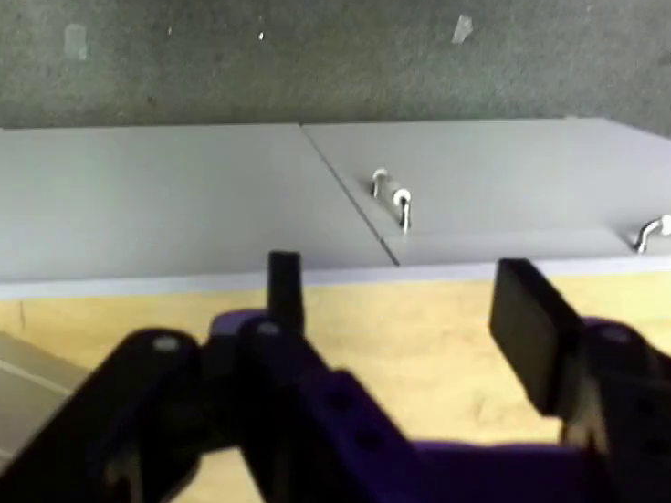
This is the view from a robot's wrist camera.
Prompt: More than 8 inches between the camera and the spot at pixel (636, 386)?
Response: No

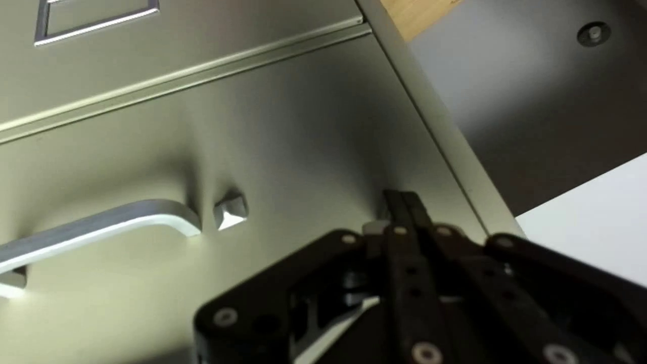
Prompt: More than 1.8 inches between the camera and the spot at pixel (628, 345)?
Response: Yes

